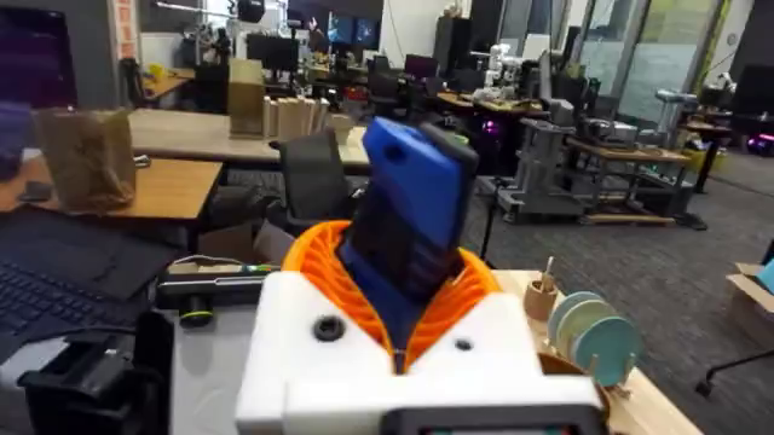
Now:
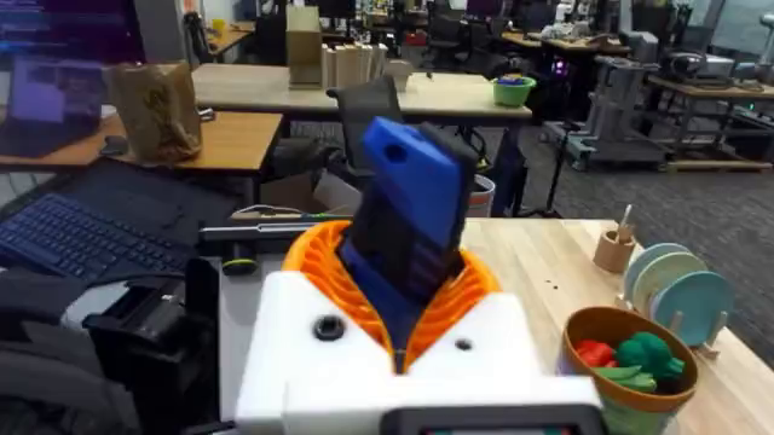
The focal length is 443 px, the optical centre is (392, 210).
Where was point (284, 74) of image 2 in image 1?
[224, 123]
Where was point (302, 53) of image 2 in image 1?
[244, 104]
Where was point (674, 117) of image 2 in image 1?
[591, 175]
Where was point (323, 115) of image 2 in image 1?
[264, 164]
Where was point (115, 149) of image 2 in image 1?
[37, 195]
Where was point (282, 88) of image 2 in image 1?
[222, 137]
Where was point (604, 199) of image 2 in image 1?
[532, 250]
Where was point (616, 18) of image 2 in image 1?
[537, 86]
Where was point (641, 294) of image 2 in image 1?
[563, 338]
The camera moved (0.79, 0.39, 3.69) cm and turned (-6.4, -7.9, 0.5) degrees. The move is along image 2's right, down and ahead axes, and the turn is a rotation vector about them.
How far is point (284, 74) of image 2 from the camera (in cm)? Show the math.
Same point in image 1: (224, 123)
Lens distortion: small
Without the rotation = (224, 123) rotated by (6.4, 7.9, -0.5) degrees = (286, 76)
Parallax in x = 286 − 284 = 2 px, too small to triangulate
Depth by eye ≈ 272.7 cm
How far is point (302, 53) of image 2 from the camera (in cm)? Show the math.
Same point in image 1: (244, 104)
Lens distortion: small
Without the rotation = (244, 104) rotated by (6.4, 7.9, -0.5) degrees = (305, 56)
Parallax in x = 305 − 302 = 3 px, too small to triangulate
Depth by eye ≈ 246.0 cm
